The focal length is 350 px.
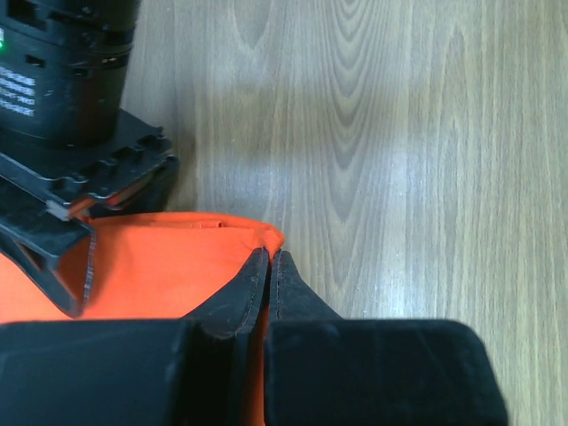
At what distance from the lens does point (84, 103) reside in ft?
0.464

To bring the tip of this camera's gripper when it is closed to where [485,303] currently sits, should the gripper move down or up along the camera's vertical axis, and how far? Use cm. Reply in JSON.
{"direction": "down", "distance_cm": 4.2}

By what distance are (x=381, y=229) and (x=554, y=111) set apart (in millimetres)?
145

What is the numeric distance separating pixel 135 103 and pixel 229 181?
3.44 inches

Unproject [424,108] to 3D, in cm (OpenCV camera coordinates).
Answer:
(9.6, -7.6, 23.9)

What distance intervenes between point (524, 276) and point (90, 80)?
0.276 meters

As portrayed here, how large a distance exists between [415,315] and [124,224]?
0.198 metres

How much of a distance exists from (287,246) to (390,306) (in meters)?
0.081

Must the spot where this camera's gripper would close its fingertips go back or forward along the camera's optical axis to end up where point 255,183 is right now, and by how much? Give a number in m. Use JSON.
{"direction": "forward", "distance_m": 0.091}

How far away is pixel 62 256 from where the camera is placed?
0.148m

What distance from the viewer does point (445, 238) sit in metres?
0.236

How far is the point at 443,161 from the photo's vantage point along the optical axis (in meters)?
0.238

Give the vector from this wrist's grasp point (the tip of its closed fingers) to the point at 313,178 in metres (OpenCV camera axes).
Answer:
(0.025, -0.043, 0.090)

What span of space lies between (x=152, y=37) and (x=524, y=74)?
0.860ft

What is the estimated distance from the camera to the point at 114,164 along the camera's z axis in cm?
15.9

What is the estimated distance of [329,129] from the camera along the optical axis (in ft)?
0.788

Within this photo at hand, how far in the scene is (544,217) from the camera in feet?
0.772

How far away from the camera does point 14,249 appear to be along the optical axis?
0.534 ft

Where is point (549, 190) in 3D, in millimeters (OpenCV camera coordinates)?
(181, -19, 236)

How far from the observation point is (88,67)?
133 mm

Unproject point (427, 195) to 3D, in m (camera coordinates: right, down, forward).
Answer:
(0.097, -0.015, 0.237)

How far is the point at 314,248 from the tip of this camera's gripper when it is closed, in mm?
92
